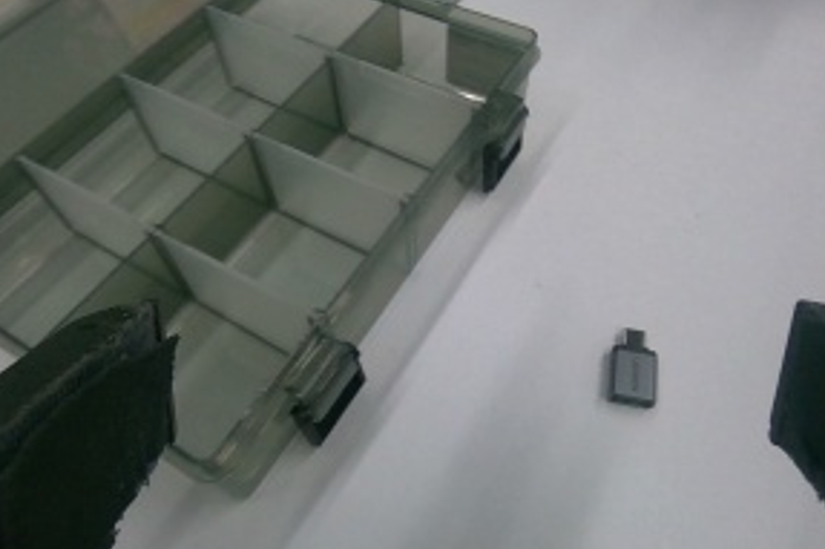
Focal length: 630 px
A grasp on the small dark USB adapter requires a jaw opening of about 0.6 in.
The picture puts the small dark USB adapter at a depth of 8.0 in.
